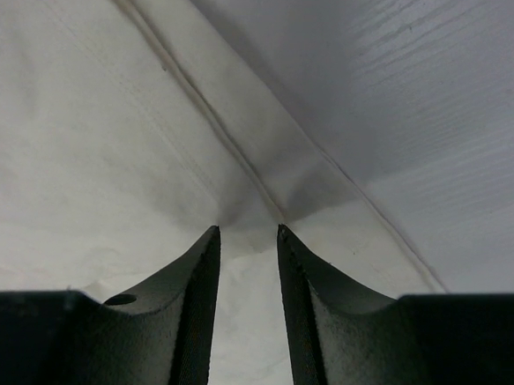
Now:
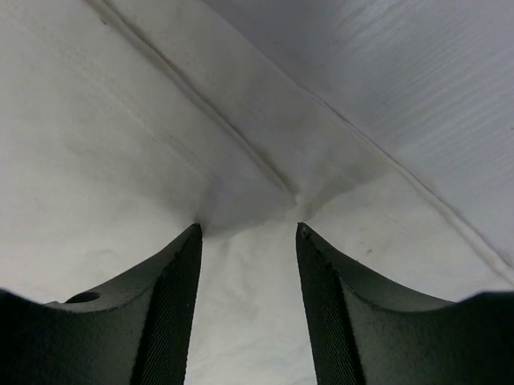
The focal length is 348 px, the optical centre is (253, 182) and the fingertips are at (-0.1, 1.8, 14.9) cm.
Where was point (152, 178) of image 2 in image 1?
[169, 196]
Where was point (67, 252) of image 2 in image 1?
[76, 244]
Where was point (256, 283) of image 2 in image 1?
[240, 300]
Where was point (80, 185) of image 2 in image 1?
[105, 191]
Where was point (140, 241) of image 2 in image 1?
[143, 247]
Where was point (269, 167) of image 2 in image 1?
[274, 204]
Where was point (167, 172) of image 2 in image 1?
[184, 193]
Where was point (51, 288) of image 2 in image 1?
[52, 273]
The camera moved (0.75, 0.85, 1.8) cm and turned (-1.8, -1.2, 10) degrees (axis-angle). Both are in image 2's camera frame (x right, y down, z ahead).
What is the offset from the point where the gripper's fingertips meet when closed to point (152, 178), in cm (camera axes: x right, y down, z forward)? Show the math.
In image 1: (169, 196)
Lens distortion: small
With the camera's turn undone = (169, 196) rotated by (1.8, 1.2, -10) degrees = (179, 199)
Shift in x = 179 - 152 = 27 px
Pixels from centre = 179 - 253 = -74 px
Depth = (focal length · move right - pixels from centre · move ahead) / shift = (348 · 0.75 - (-74) · 1.8) / 27 = (261 - (-133.2)) / 27 = 394.2 / 27 = 14.6 cm
Right of the camera = (x - centre x) · depth / focal length = (152 - 253) · 14.6 / 348 = -4.2 cm
Down from the camera = (y - centre y) · depth / focal length = (178 - 182) · 14.6 / 348 = -0.2 cm
From the fingertips = (right, down, depth) - fingertips = (-4.2, -0.2, 14.6) - (-0.1, 1.8, 14.9) = (-4.1, -2.0, -0.3) cm
Between the fingers? maybe
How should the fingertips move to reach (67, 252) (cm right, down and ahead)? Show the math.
In image 1: (76, 244)
Lens distortion: small
With the camera's turn undone = (76, 244) rotated by (1.8, 1.2, -10) degrees = (98, 261)
Shift in x = 98 - 67 = 31 px
Pixels from centre = 98 - 253 = -155 px
Depth = (focal length · move right - pixels from centre · move ahead) / shift = (348 · 0.75 - (-155) · 1.8) / 31 = (261 - (-279)) / 31 = 540 / 31 = 17.4 cm
Right of the camera = (x - centre x) · depth / focal length = (67 - 253) · 17.4 / 348 = -9.3 cm
Down from the camera = (y - centre y) · depth / focal length = (252 - 182) · 17.4 / 348 = 3.5 cm
From the fingertips = (right, down, depth) - fingertips = (-9.3, 3.5, 17.4) - (-0.1, 1.8, 14.9) = (-9.2, 1.7, 2.5) cm
Between the fingers? no
